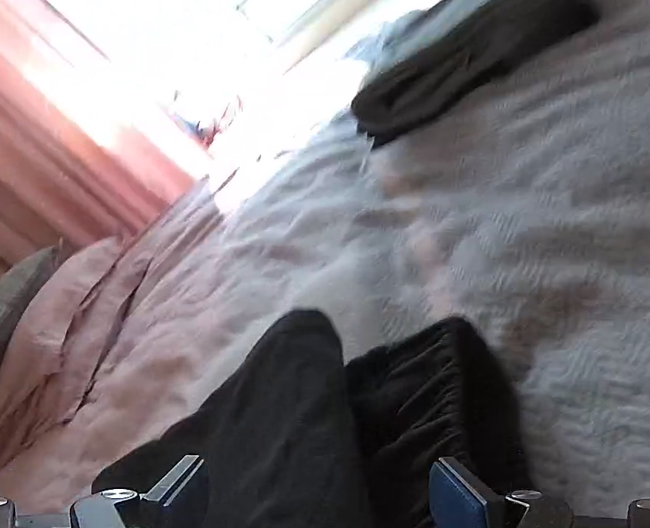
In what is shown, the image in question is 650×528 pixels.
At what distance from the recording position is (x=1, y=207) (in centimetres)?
224.3

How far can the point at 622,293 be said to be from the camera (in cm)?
24.3

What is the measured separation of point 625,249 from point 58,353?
101.5 centimetres

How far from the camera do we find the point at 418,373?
25.5cm

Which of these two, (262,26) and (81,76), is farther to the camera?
(262,26)

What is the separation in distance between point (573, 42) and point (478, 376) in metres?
0.372

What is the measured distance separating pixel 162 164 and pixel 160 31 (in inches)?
36.91

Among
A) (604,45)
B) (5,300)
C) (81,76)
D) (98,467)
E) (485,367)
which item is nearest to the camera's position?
(485,367)

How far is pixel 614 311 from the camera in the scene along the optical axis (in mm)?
241

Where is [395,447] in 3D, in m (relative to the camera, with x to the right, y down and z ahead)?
(0.029, 0.074, 0.220)

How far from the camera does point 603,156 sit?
0.309m

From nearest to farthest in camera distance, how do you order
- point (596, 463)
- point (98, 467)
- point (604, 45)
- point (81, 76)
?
point (596, 463), point (604, 45), point (98, 467), point (81, 76)

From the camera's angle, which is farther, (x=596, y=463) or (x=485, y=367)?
(x=485, y=367)

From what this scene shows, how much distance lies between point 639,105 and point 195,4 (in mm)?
2625

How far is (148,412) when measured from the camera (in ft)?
2.239

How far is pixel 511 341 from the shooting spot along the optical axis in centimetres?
28.1

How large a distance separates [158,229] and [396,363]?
1322mm

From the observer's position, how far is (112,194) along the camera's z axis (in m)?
2.129

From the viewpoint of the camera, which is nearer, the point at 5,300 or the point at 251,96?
the point at 5,300

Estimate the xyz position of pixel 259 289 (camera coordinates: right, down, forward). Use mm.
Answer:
(-77, 30, 660)

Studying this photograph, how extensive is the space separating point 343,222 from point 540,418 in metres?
0.387

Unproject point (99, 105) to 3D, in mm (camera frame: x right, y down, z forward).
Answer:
(-846, -618, 1984)

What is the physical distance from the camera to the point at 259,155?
1.251 meters
